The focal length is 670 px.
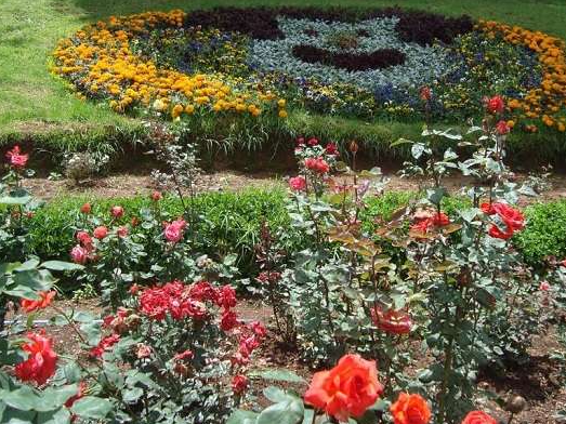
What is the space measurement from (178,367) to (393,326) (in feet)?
2.10

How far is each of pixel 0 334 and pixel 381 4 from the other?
807cm

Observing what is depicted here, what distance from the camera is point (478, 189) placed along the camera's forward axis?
6.89 feet

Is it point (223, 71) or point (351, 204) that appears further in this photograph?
point (223, 71)

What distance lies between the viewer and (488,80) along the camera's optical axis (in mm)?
6605

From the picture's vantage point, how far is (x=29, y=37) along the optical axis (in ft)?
25.0

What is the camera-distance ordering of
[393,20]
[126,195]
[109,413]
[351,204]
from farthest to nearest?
[393,20] → [126,195] → [351,204] → [109,413]

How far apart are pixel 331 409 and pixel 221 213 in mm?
3012

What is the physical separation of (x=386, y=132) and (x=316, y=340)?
3338mm

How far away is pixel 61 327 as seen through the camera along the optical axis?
10.9 feet

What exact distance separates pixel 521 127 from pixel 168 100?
10.3 feet

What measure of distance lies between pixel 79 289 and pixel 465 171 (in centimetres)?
247

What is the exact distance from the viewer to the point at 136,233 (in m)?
3.74

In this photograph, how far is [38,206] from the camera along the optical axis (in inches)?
99.3

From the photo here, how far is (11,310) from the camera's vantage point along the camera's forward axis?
3608 mm

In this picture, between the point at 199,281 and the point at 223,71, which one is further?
the point at 223,71

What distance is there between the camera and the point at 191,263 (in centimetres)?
279

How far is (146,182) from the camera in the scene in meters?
5.28

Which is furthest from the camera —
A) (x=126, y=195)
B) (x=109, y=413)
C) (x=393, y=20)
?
(x=393, y=20)

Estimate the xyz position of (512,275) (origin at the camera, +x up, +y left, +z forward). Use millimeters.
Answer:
(-274, -994, 2839)

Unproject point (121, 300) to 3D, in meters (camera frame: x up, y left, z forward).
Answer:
(-0.35, 0.65, 2.72)

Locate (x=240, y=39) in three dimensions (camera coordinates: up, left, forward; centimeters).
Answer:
(194, 47, 753)

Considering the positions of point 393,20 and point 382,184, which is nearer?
point 382,184
